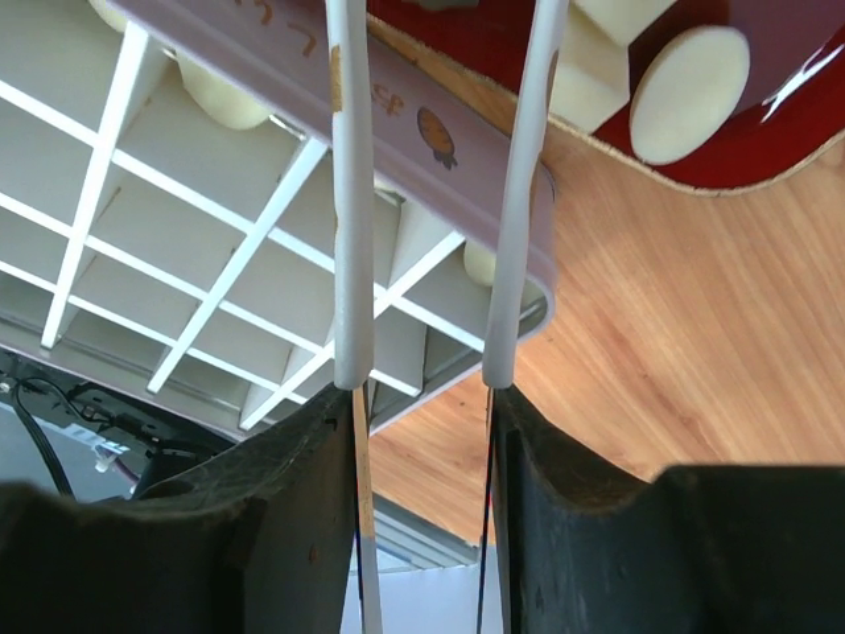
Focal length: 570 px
required lateral move for the red tray located at (837, 49):
right
depth of the red tray located at (837, 49):
161 mm
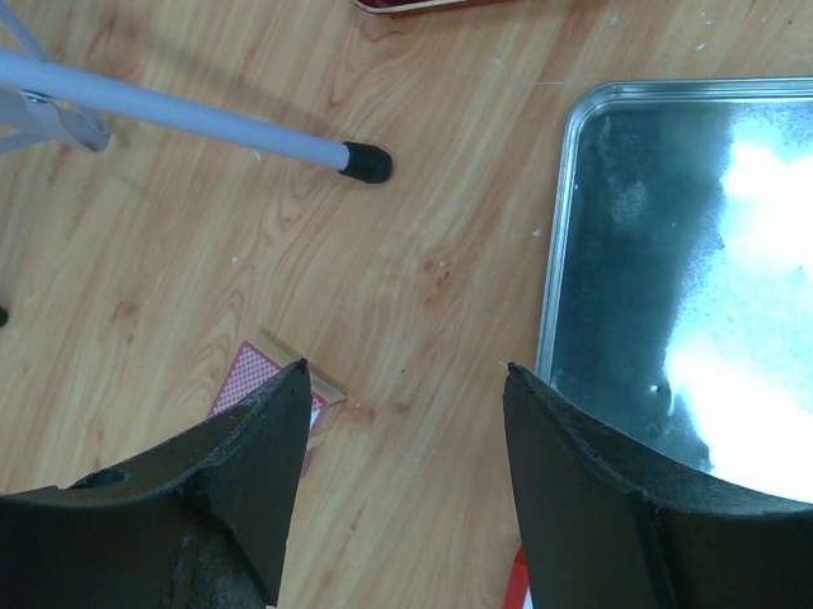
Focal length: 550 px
required lateral move for the box located at (264, 355):
left
depth of the box located at (264, 355):
309 mm
